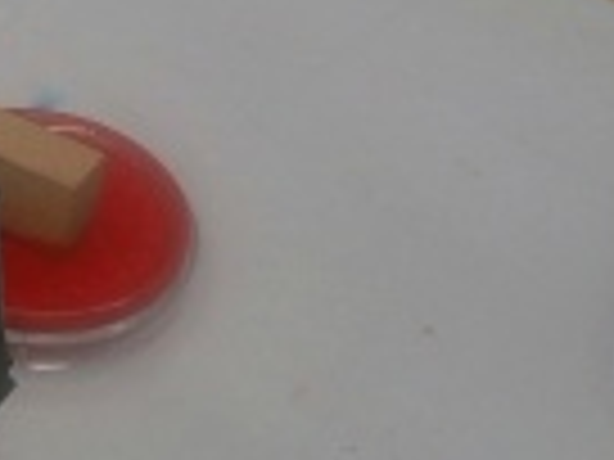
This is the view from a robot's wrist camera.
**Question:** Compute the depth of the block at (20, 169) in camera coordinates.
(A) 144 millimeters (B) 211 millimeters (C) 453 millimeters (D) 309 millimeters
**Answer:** B

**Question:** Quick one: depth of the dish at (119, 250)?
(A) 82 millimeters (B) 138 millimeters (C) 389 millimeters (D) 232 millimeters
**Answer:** D

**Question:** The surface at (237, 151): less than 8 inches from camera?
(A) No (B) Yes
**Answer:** A

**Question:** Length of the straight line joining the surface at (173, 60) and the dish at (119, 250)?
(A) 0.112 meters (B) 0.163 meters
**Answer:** A

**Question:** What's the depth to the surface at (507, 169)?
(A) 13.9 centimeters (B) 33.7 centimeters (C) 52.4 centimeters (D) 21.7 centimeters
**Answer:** B

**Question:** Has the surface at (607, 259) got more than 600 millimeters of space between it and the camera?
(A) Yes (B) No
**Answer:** B

